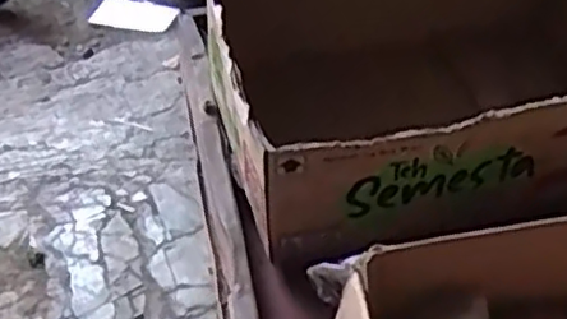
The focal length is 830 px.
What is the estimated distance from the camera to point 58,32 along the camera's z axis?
2.363 meters

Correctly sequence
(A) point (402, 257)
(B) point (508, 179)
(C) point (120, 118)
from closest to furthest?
(A) point (402, 257)
(B) point (508, 179)
(C) point (120, 118)

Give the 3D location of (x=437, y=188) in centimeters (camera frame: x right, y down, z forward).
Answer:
(12.0, 2.2, 64.0)

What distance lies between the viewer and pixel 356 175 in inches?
23.93

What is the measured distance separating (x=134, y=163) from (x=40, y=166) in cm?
21.3

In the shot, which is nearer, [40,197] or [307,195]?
[307,195]

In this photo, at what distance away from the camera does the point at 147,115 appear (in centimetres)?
202.1

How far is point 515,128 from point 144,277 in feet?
3.683

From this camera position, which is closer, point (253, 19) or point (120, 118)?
point (253, 19)

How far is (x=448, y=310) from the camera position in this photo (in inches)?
21.45

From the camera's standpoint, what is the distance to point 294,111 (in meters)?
0.848

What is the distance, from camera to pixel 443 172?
0.626 m

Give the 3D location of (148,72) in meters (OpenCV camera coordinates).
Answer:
(-0.358, -0.233, 2.195)

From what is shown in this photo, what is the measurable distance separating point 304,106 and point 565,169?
281 millimetres

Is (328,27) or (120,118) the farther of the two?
(120,118)

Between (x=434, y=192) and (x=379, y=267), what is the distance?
0.445ft

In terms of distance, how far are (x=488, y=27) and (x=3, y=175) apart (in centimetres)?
132.4

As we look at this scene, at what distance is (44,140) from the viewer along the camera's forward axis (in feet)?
6.369

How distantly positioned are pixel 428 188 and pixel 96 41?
73.87 inches

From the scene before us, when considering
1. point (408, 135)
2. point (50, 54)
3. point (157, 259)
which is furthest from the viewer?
point (50, 54)

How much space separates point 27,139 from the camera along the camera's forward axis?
1.946 m

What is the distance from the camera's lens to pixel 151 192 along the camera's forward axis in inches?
70.62

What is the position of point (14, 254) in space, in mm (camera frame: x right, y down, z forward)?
(-542, 192, 1683)
